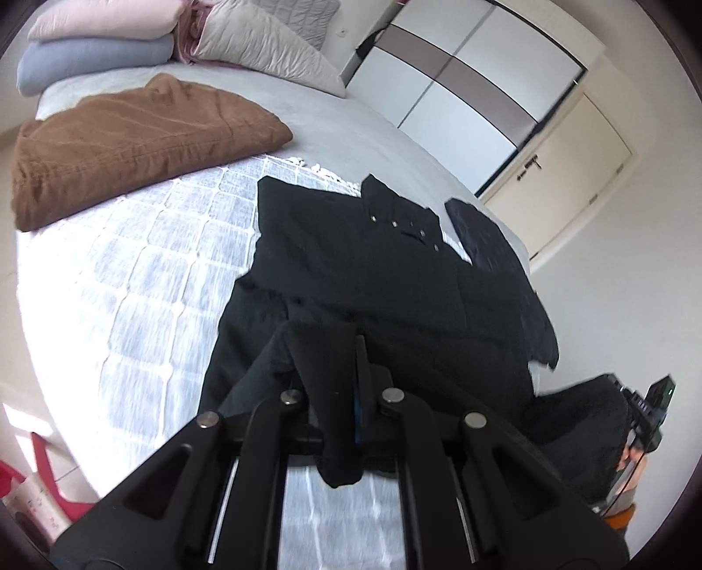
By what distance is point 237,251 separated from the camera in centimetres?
32.5

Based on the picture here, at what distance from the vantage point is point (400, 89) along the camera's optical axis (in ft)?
6.354

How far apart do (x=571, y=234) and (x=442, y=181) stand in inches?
81.34

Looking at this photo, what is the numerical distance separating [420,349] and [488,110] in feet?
7.389

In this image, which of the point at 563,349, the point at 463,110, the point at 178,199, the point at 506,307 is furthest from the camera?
the point at 463,110

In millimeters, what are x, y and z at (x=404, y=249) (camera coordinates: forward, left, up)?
(429, -105, 45)

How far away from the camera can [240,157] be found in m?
0.436

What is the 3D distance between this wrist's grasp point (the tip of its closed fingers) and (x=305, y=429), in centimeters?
6.1

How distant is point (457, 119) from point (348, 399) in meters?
2.427

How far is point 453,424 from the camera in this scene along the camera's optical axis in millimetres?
70

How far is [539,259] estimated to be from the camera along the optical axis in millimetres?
2301

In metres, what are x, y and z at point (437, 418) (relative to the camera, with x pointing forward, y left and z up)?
(0.073, -0.031, -0.044)

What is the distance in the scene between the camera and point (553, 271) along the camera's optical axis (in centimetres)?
203.1

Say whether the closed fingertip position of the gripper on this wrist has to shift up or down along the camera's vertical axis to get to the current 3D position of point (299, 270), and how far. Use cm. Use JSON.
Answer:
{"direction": "up", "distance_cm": 4.2}

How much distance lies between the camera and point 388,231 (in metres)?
0.446

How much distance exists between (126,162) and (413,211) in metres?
0.567

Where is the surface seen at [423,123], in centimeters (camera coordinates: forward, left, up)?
(200.3, -72.9, 133.6)

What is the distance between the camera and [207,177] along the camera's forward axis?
376 millimetres

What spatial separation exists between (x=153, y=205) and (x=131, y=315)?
0.164 metres

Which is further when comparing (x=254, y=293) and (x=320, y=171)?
(x=320, y=171)

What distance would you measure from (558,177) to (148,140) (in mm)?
2945

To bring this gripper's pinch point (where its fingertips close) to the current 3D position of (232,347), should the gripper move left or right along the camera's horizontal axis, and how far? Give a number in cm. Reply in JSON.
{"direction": "left", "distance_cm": 9.3}

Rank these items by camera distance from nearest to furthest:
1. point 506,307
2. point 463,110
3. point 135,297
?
point 135,297
point 506,307
point 463,110

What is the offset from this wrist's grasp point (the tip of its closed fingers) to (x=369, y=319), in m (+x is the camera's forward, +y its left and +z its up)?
(0.194, -0.037, -0.016)

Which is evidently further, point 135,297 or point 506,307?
point 506,307

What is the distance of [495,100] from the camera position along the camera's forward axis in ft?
5.173

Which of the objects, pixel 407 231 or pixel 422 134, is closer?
pixel 407 231
